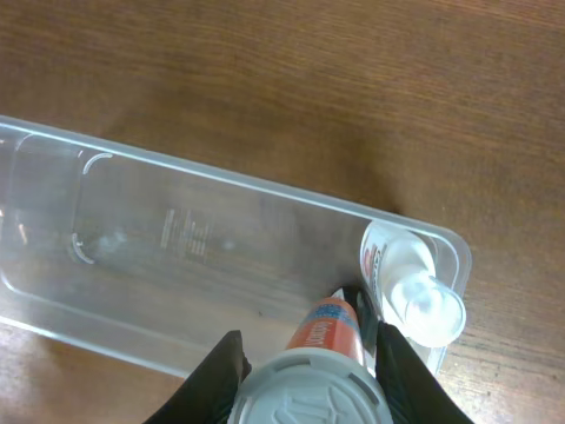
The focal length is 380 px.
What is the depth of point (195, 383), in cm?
6.7
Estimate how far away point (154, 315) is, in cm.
34.7
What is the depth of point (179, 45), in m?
0.318
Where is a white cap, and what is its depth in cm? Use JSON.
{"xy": [313, 388], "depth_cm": 7.3}
